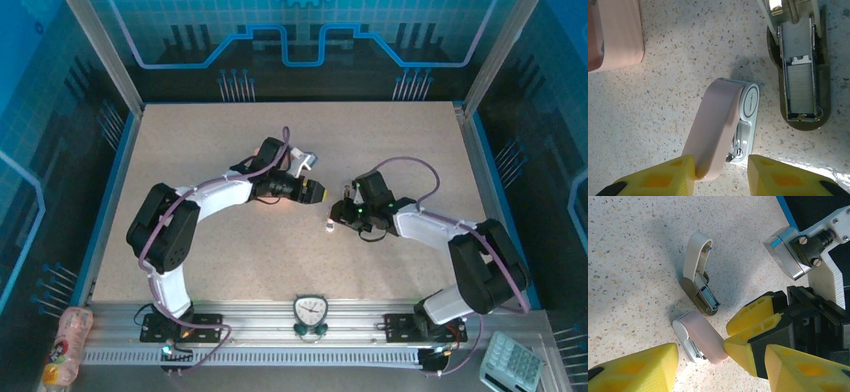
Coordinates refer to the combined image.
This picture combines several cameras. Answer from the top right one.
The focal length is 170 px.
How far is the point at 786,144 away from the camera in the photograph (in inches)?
4.60

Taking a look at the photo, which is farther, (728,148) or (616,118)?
(616,118)

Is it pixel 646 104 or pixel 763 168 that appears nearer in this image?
pixel 763 168

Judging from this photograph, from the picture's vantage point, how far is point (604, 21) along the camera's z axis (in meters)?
0.15

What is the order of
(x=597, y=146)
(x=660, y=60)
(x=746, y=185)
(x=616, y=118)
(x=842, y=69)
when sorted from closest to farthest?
(x=842, y=69) < (x=746, y=185) < (x=660, y=60) < (x=616, y=118) < (x=597, y=146)

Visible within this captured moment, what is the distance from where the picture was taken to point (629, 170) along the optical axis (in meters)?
0.25

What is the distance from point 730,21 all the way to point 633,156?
0.722 ft

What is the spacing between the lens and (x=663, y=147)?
0.649 feet

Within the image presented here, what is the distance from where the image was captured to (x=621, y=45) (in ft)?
0.55

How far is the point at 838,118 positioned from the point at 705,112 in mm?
77

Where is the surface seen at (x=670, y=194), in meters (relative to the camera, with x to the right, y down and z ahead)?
(-0.016, 0.032, 0.056)

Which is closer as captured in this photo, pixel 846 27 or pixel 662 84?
pixel 846 27

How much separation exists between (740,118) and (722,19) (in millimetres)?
76

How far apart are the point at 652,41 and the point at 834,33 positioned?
6.42 inches

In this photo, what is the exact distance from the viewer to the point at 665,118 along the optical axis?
7.41 inches

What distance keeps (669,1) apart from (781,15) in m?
0.12

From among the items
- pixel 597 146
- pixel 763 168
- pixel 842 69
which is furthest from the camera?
pixel 597 146

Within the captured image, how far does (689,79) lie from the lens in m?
0.16

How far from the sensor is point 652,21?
0.589ft

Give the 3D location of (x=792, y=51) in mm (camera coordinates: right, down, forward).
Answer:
(38, -24, 90)

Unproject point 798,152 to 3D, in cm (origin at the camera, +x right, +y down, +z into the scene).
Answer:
(5.2, 3.5, 11.3)

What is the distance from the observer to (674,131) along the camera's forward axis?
0.18m

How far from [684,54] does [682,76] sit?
2.0 cm
